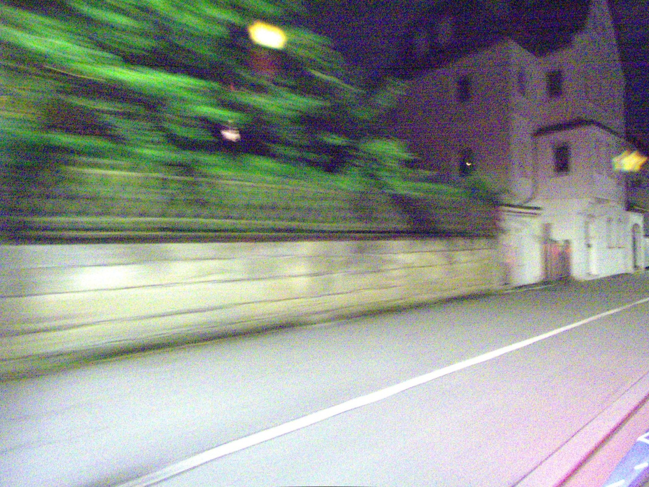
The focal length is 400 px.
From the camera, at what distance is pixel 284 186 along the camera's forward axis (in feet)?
22.1

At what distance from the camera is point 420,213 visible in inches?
353

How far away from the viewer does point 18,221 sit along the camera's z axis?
4.42 meters

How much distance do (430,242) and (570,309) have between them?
10.3 ft

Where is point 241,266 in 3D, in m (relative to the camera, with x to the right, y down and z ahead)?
(-1.24, 0.34, 6.01)

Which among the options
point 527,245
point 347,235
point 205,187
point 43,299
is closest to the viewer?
point 43,299

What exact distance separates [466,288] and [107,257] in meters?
8.08

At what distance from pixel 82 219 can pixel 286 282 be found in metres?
2.98

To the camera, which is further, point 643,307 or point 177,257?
point 643,307

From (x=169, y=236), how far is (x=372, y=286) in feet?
13.0

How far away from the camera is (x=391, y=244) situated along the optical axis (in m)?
8.14

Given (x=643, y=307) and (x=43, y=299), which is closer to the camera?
(x=43, y=299)

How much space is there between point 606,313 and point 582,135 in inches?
366

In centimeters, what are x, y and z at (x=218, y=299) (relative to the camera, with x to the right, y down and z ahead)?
(-151, 77, 578)

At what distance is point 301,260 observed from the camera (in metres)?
6.73

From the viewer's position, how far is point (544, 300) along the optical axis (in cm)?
955

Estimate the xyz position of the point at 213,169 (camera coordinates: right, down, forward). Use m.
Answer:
(-1.70, -1.09, 6.18)

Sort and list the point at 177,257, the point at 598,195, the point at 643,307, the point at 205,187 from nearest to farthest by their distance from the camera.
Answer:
the point at 177,257, the point at 205,187, the point at 643,307, the point at 598,195

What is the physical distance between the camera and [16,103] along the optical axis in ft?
14.3

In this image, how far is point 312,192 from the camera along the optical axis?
7016mm

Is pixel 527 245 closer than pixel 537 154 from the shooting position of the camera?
Yes

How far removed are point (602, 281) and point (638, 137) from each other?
25.2 m

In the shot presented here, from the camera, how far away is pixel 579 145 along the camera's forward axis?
14737 mm
